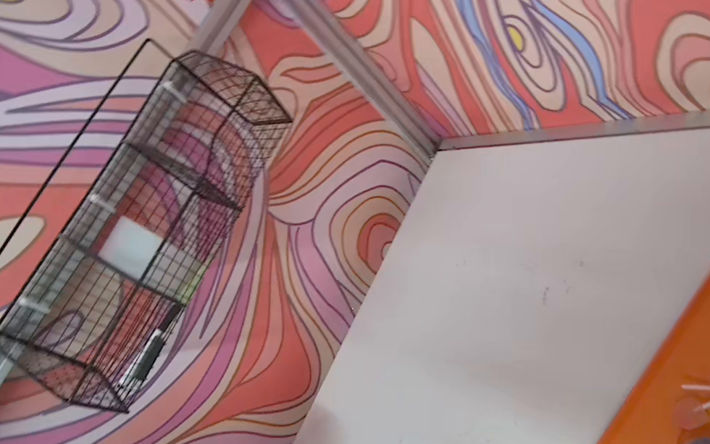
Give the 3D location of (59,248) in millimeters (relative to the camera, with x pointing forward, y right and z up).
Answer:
(585, -332, -31)

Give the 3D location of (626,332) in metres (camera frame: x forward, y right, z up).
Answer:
(0.434, 0.259, -0.099)

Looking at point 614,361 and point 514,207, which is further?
point 514,207

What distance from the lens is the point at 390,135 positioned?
0.86 m

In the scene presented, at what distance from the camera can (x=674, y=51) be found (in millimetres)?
491

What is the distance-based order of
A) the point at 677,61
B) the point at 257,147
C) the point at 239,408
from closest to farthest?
the point at 677,61, the point at 257,147, the point at 239,408

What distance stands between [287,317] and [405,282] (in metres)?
0.20

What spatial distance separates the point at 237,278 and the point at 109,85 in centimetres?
28.1

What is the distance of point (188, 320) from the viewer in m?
0.70

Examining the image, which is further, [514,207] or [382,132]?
[382,132]

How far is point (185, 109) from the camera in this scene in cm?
66.1

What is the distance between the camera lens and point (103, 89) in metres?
0.63

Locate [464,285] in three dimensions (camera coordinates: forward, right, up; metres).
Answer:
(0.628, 0.146, -0.081)

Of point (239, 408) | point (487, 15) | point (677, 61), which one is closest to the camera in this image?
point (677, 61)

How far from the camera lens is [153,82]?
655 mm

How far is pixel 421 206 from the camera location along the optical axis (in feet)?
2.62

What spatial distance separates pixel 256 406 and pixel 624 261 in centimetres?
56.3

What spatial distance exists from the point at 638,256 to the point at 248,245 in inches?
20.52

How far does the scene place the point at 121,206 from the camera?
628 millimetres

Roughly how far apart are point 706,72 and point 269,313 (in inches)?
24.91

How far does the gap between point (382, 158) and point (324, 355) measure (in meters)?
0.33

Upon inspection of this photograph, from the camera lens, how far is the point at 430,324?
63.6cm
